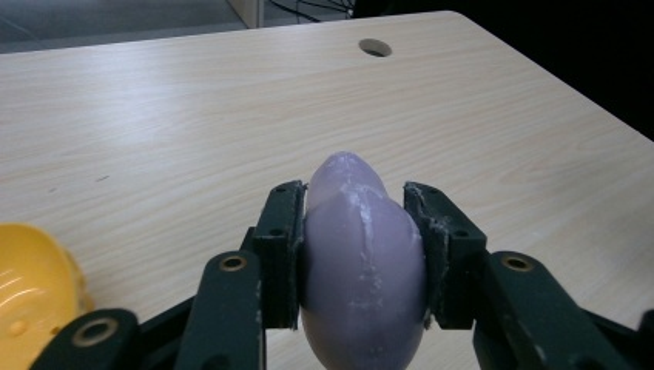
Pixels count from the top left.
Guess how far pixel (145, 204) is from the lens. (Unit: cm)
26.1

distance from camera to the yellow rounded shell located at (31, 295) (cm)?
18.2

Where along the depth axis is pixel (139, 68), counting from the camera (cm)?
36.4

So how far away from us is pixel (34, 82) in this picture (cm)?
32.3

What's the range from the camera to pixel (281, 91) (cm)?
37.9

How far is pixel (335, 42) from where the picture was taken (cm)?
47.2

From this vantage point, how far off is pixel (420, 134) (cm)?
37.1

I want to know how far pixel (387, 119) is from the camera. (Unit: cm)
38.0

